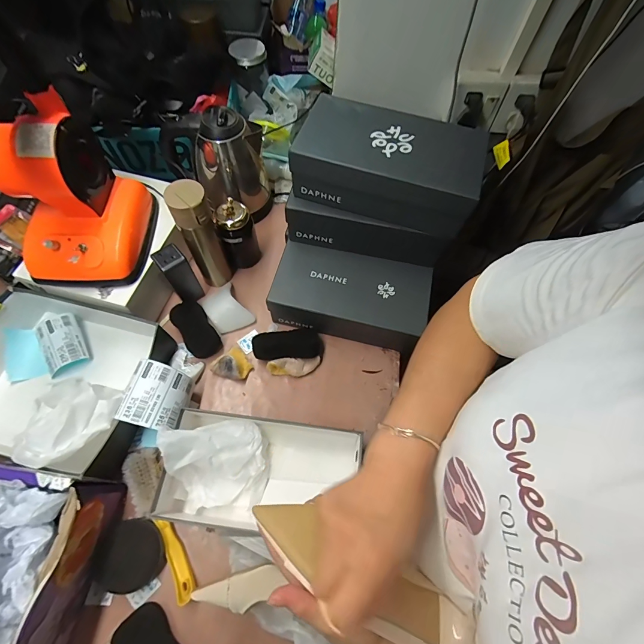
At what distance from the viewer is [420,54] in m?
0.442

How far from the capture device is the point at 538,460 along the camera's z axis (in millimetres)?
211

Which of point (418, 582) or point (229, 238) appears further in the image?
point (229, 238)

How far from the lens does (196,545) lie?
528mm

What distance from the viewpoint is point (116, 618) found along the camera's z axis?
493 millimetres

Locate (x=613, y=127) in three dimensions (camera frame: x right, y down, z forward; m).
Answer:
(0.530, -0.354, 0.609)

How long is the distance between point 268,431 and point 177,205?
15.96 inches

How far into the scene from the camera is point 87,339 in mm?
657

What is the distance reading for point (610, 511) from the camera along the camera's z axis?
177 mm

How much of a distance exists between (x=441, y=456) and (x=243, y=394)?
430 mm

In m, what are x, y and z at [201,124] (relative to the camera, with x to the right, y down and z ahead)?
(-0.227, -0.371, 0.629)

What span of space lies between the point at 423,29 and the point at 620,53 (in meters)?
0.408

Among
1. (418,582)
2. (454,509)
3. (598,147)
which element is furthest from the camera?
(598,147)

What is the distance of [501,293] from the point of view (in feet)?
0.967

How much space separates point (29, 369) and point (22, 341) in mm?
55

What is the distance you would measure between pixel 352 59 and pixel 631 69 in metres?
0.484

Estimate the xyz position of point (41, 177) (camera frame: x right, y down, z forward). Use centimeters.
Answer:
(-40.9, -21.1, 48.8)

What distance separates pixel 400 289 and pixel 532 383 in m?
0.416

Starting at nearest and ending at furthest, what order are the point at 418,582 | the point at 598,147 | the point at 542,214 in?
the point at 418,582 → the point at 598,147 → the point at 542,214

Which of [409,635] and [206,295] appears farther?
[206,295]

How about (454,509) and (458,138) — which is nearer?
(454,509)

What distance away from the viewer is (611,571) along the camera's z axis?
170 mm

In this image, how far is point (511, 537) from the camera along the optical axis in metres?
0.218
